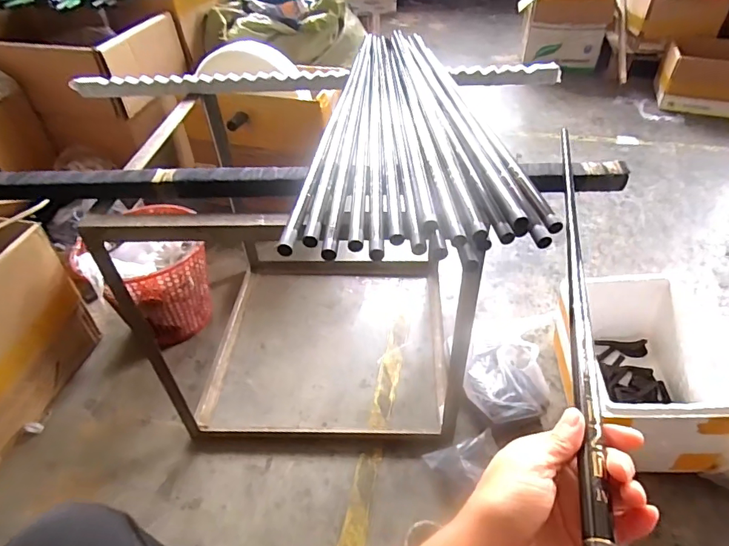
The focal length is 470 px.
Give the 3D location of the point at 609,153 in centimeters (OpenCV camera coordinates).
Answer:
(90.6, -44.3, 169.0)

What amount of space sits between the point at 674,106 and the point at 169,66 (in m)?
1.919

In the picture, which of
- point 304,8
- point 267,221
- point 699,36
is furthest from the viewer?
point 699,36

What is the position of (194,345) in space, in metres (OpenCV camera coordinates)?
(-0.408, 0.175, 1.133)

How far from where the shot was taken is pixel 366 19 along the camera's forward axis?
212.4 cm

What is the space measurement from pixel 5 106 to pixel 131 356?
0.730 meters

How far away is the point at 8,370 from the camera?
0.871 metres

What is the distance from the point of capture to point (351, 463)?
35.86 inches

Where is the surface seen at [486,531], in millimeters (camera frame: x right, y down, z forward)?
(70, 148, 264)

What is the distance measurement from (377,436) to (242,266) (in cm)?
62.0

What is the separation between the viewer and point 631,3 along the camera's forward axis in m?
2.001

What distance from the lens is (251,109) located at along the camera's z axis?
1.296m

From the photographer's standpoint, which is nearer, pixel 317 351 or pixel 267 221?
pixel 267 221

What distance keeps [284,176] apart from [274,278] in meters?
0.648

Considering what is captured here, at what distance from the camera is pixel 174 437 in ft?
3.180

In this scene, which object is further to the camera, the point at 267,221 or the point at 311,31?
the point at 311,31

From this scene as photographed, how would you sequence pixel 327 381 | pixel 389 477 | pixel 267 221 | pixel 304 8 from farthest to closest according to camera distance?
1. pixel 304 8
2. pixel 327 381
3. pixel 389 477
4. pixel 267 221

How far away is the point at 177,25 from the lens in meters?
1.486

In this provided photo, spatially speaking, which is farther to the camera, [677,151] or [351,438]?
[677,151]

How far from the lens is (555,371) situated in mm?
1041

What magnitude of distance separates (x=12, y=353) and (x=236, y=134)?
71.9cm

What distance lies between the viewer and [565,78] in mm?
2188

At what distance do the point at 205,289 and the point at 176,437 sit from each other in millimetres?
332
